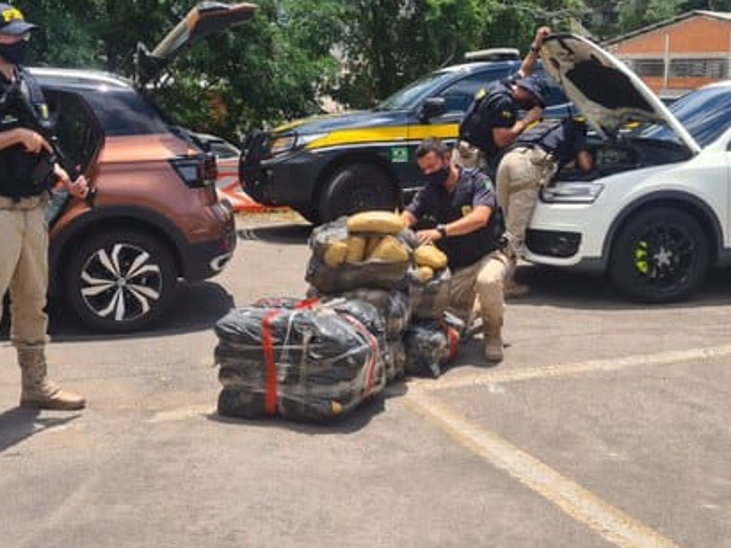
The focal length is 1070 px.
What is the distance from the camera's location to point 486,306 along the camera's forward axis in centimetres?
620

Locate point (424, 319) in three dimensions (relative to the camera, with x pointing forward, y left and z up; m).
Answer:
(6.09, -0.33, -0.25)

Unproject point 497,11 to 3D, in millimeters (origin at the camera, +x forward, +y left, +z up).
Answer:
(19804, -2487, 4958)

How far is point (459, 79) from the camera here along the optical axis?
10565 mm

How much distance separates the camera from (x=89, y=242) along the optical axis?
663cm

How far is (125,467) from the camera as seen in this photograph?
4.68 meters

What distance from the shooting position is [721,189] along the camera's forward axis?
7.51 meters

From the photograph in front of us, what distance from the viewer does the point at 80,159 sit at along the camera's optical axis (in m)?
6.62

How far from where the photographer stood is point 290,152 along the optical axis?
32.5ft

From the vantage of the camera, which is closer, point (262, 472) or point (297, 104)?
point (262, 472)

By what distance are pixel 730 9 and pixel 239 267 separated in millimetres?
72481

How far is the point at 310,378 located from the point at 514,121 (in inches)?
150

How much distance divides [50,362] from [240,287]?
7.55 ft

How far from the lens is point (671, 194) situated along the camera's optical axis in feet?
24.5

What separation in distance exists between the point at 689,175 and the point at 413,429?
3444mm

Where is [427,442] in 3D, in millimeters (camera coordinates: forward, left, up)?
(4953, -287, -765)

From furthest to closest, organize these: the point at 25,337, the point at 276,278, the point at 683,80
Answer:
the point at 683,80 → the point at 276,278 → the point at 25,337

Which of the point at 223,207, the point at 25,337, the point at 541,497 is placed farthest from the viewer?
the point at 223,207

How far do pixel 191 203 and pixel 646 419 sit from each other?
3.07 metres

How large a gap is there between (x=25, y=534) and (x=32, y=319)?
1.50m

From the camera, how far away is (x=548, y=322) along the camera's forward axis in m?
7.15

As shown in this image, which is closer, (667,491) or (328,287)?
(667,491)

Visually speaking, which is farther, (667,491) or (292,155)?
(292,155)
